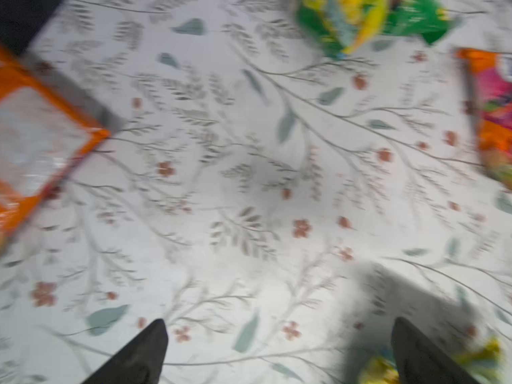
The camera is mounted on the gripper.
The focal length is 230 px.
A person facing toward the camera: which side of the green packet at pixel x=416, y=17 is the orange snack packet at pixel x=23, y=136 on for them, left or right?
=> right
A person stands opposite the camera, facing it. Is 'reach right from the orange snack packet at pixel x=23, y=136' the right advice for getting the green packet at pixel x=416, y=17?
=> no
